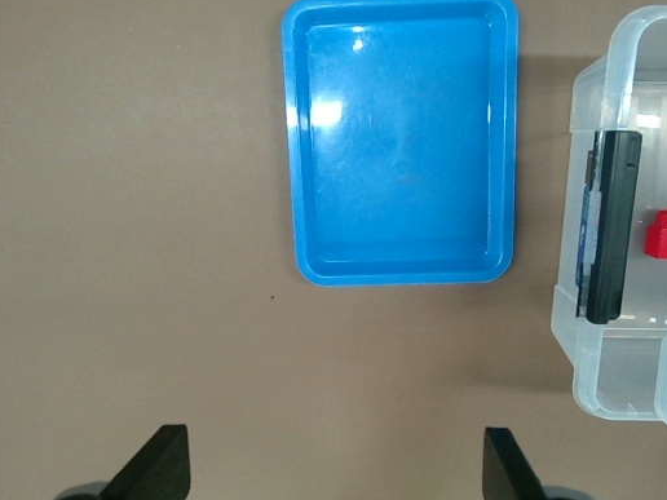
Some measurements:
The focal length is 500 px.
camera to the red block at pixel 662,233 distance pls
22.2 inches.

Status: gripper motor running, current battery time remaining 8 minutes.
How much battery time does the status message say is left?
The status message says 8 minutes of battery time remain.

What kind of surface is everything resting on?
Everything is resting on a plain, tan-brown surface.

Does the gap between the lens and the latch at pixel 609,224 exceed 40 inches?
No.

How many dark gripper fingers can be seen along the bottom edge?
There are two dark gripper fingers.

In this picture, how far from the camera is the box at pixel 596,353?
18.4 inches.

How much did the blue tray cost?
Can't tell its price from the photo.

